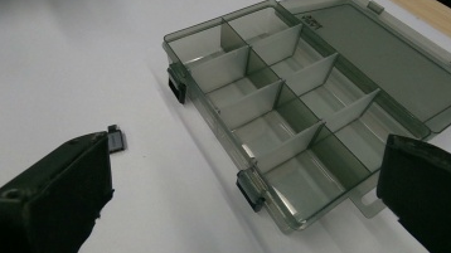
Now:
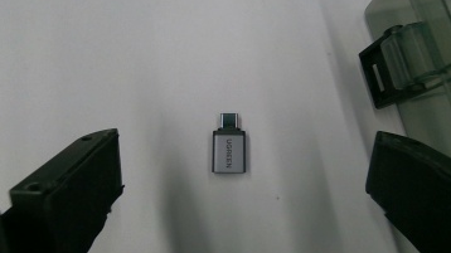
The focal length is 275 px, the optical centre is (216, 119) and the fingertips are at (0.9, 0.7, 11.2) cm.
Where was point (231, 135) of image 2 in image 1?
[113, 132]
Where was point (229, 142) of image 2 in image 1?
[113, 136]
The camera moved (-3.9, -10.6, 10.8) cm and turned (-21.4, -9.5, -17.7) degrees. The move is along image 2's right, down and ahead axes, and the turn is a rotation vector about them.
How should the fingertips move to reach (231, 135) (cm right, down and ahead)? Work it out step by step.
In image 1: (113, 132)
Lens distortion: small
Corrected for the turn = (113, 132) rotated by (21.4, 9.5, 17.7) degrees = (174, 3)
Disparity in y = 3 - 135 = -132 px
Pixels from centre = 3 - 119 = -116 px
Depth = (focal length * move down - pixels from centre * move ahead) / disparity = (275 * (-10.6) - (-116) * 10.8) / (-132) = (-2915 - (-1252.8)) / (-132) = -1662.2 / (-132) = 12.6 cm
Right of the camera = (x - centre x) * depth / focal length = (231 - 216) * 12.6 / 275 = 0.7 cm
Down from the camera = (y - centre y) * depth / focal length = (135 - 119) * 12.6 / 275 = 0.7 cm
From the fingertips = (right, down, depth) - fingertips = (0.7, 0.7, 12.6) - (0.9, 0.7, 11.2) = (-0.2, 0.0, 1.4) cm
Is that point where the fingertips would close? maybe
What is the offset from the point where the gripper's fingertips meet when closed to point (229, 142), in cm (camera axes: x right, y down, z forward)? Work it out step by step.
In image 1: (113, 136)
Lens distortion: small
Corrected for the turn = (113, 136) rotated by (21.4, 9.5, 17.7) degrees = (173, 7)
Disparity in y = 7 - 142 = -135 px
Pixels from centre = 7 - 119 = -112 px
Depth = (focal length * move down - pixels from centre * move ahead) / disparity = (275 * (-10.6) - (-112) * 10.8) / (-135) = (-2915 - (-1209.6)) / (-135) = -1705.4 / (-135) = 12.6 cm
Right of the camera = (x - centre x) * depth / focal length = (229 - 216) * 12.6 / 275 = 0.6 cm
Down from the camera = (y - centre y) * depth / focal length = (142 - 119) * 12.6 / 275 = 1.1 cm
From the fingertips = (right, down, depth) - fingertips = (0.6, 1.1, 12.6) - (0.9, 0.7, 11.2) = (-0.3, 0.4, 1.4) cm
Is that point where the fingertips would close? maybe
